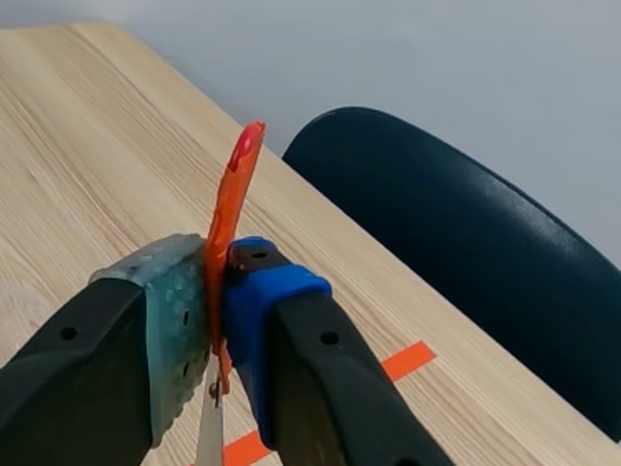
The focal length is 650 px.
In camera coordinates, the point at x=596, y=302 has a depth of fifty-six centimetres.
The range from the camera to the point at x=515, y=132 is one hundred four centimetres.
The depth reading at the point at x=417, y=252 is sixty-six centimetres.
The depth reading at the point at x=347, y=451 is seven centimetres.
